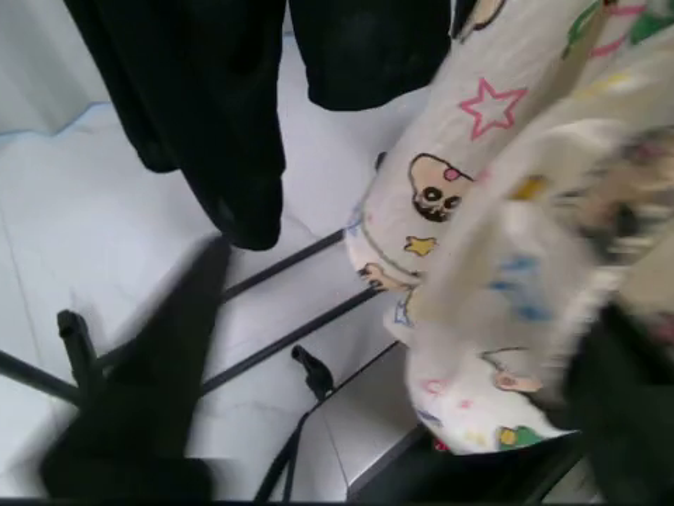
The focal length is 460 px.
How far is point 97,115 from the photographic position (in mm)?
1130

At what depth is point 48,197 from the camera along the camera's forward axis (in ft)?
3.30

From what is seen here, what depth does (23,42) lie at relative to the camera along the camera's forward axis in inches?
37.49

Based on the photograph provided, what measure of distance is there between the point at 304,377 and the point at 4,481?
488mm

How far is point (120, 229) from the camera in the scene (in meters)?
0.96

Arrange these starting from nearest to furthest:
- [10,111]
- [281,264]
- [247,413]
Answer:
1. [247,413]
2. [281,264]
3. [10,111]

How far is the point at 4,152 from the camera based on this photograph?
1068 millimetres

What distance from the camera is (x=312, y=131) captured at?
3.605 ft

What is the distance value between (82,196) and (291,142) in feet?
1.58

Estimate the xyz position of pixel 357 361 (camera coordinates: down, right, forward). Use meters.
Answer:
(0.189, 0.035, 0.792)

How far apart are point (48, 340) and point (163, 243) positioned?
0.887 ft

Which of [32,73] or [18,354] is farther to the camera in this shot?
[32,73]

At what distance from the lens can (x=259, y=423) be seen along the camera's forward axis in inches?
29.20

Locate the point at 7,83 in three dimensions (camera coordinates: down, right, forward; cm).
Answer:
(-36.6, -71.1, 97.9)

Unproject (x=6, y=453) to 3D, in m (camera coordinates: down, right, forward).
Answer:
(0.320, -0.529, 0.721)

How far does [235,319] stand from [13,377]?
1.159 ft

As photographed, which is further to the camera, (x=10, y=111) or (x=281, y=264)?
(x=10, y=111)

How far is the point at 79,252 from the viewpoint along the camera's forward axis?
92.9 cm

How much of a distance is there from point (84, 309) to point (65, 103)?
548 millimetres

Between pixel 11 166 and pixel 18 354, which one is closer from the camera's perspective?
pixel 18 354

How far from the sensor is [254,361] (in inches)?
31.18

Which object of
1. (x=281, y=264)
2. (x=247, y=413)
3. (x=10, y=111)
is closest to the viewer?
(x=247, y=413)

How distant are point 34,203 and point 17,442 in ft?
1.69
